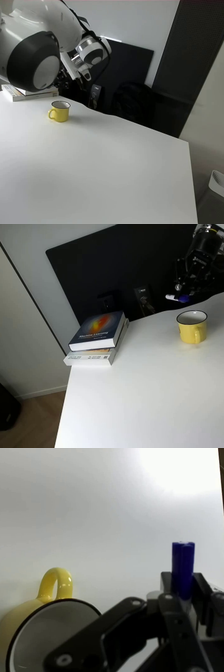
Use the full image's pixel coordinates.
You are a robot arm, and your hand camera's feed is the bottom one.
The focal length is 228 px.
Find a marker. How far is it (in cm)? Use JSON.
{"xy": [183, 561], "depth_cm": 14.5}
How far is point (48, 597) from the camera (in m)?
0.268
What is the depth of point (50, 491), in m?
0.299
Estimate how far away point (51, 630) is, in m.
0.277
